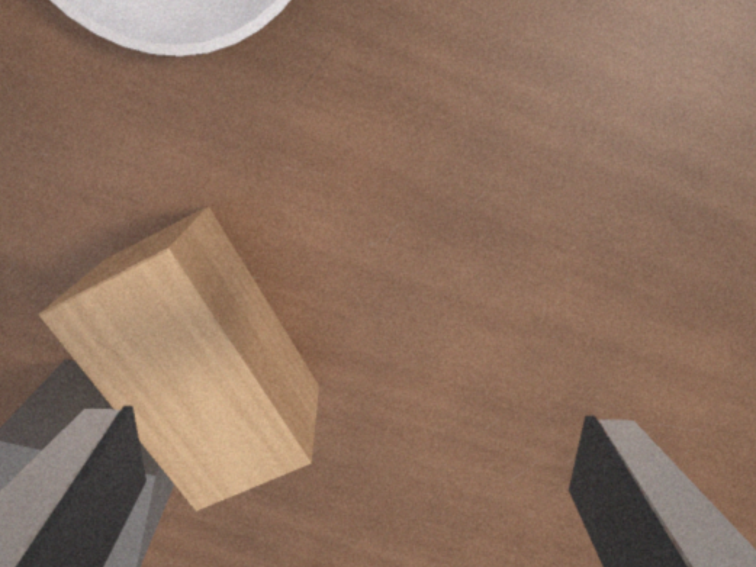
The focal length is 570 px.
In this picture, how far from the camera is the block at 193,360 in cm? It's 18.3 centimetres away.
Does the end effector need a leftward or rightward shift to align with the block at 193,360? I'm going with left.
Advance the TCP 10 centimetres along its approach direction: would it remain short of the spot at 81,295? Nope.
